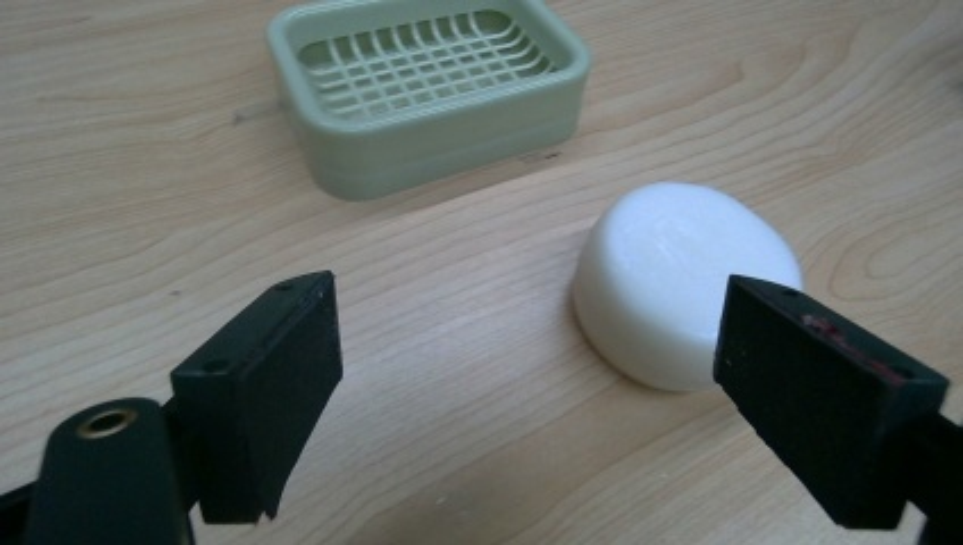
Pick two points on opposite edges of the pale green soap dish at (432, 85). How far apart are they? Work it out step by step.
Physical size ≈ 12.2 cm
Opposite edges: (290, 113), (581, 40)
Size in pixels = √((581 - 290)² + (113 - 40)²) = 300 px
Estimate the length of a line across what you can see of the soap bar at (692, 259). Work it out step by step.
Physical size ≈ 6.7 cm
Opposite edges: (604, 358), (743, 204)
Size in pixels = √((743 - 604)² + (358 - 204)²) = 207 px
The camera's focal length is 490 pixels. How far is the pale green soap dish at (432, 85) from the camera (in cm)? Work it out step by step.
Depth = focal length · physical size / size in pixels = 490 · 12.2 / 300 = 19.9 cm
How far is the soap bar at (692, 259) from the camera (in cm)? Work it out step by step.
Depth = focal length · physical size / size in pixels = 490 · 6.7 / 207 = 15.9 cm
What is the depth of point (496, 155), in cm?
20.7
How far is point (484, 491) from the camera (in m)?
0.14
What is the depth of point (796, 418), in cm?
7.6
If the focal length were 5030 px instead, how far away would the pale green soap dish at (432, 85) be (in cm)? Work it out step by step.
Depth = focal length · physical size / size in pixels = 5030 · 12.2 / 300 = 204.6 cm
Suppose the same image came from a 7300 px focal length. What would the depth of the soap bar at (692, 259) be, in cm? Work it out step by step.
Depth = focal length · physical size / size in pixels = 7300 · 6.7 / 207 = 236.3 cm
